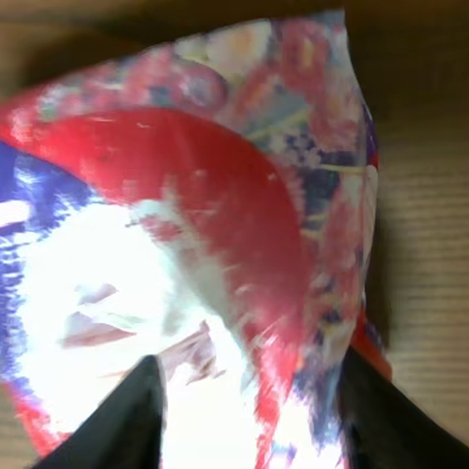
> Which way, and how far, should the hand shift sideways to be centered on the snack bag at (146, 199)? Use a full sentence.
Relative to the jaws, the side-to-side position of the snack bag at (146, 199) is 0.7 in left.
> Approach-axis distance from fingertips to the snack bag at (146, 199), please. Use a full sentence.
Projected onto the approach axis, the distance from the fingertips to the snack bag at (146, 199) comes to 0.3 in.
